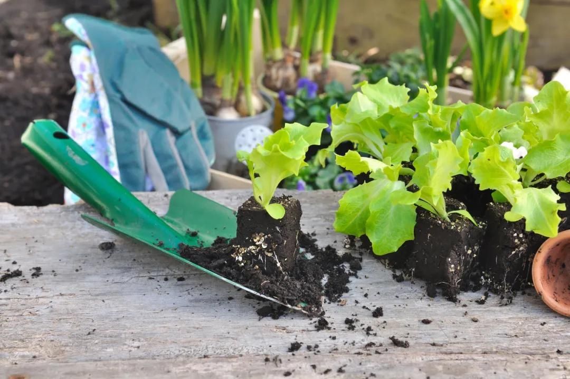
the gardening glove at (136, 110) depth from viewpoint = 781 millimetres
farther one between the green trowel at (129, 206) and point (195, 180) = Point (195, 180)
more remote of point (323, 13) and point (104, 296) = Point (323, 13)
the green trowel at (129, 206)–the gardening glove at (136, 110) distance = 196 millimetres
